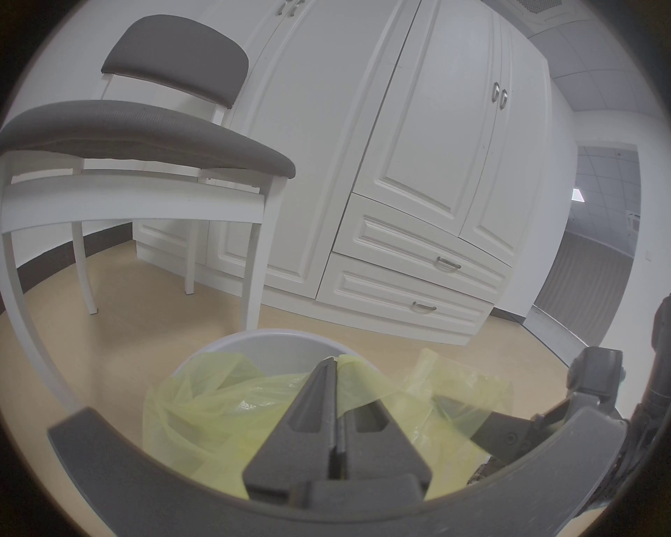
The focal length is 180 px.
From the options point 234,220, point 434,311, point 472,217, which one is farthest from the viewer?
point 434,311

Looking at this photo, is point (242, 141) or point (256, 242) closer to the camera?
point (242, 141)

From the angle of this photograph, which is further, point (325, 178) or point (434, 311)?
point (434, 311)

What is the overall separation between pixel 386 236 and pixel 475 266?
0.39 m

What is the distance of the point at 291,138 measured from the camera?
0.42 metres

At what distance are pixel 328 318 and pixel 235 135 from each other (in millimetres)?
598

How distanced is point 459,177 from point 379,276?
1.383 ft

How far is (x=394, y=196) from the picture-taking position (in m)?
0.49

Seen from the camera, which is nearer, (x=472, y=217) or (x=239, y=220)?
(x=239, y=220)

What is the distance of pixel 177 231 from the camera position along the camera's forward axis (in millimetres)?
493

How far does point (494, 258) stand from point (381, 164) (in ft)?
1.89

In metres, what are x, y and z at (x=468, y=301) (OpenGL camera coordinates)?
(0.553, -0.132, -0.640)

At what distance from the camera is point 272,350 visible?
208mm

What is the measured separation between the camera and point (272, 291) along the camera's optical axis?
1.956ft

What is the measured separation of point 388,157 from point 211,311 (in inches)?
27.50

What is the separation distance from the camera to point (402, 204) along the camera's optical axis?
0.50 metres

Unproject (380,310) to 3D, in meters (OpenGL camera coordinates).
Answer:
(0.162, -0.147, -0.633)

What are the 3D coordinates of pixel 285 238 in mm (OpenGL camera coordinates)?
(-148, 91, -527)

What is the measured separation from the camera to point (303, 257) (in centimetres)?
55.1

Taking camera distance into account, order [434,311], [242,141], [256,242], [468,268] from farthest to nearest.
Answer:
1. [434,311]
2. [468,268]
3. [256,242]
4. [242,141]

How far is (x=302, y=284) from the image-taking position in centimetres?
58.4

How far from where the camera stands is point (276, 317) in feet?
1.91

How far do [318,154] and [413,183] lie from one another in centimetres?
28.7
